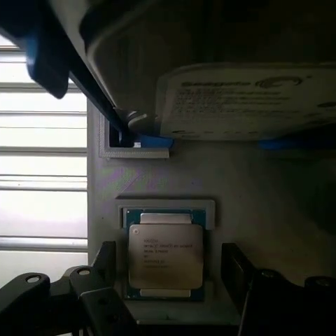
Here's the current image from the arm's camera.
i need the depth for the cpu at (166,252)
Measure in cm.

about 15.6 cm

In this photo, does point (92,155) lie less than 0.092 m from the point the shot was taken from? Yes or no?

no

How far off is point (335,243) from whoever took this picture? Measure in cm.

about 17.3 cm

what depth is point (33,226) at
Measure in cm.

about 17.1 cm

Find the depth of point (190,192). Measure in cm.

about 16.8 cm

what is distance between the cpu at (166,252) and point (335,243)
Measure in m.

about 0.103 m

